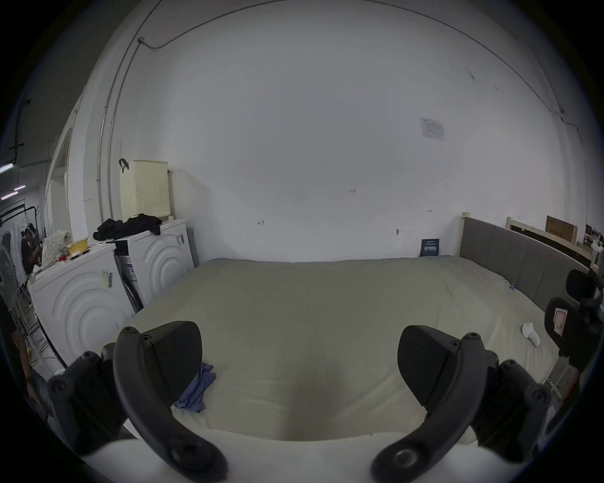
<question>Can you tell how far point (x=187, y=256) is from the camera? Tell me briefly.</question>
<answer>Roughly 46.8 in.</answer>
<question>As seen in the photo, which lies farther from the camera: point (x=446, y=238) or point (x=391, y=387)? Tell me briefly.</question>
<answer>The farther one is point (x=446, y=238).</answer>
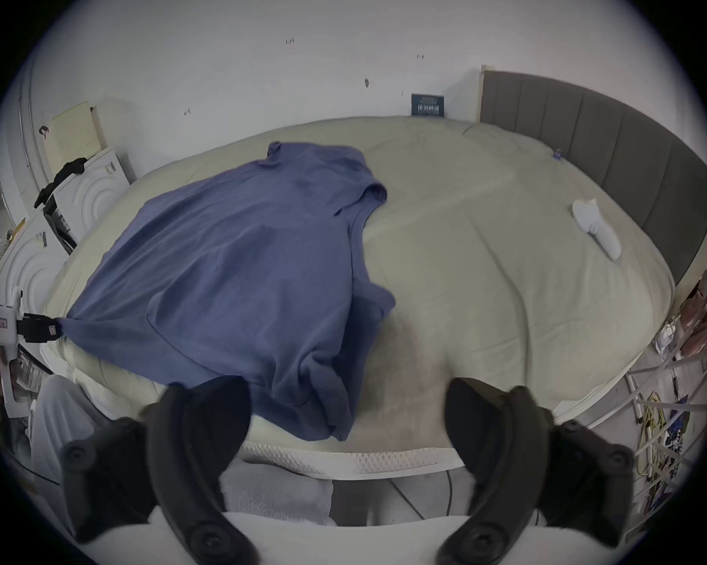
<question>Can you tell how far point (x=463, y=151) is from the camera? Tell me briefly.</question>
<answer>Roughly 16.4 in.</answer>
<question>As seen in the photo, which lies farther from the camera: point (x=516, y=365) or point (x=260, y=269)? Tell me briefly.</question>
<answer>The farther one is point (x=260, y=269).</answer>
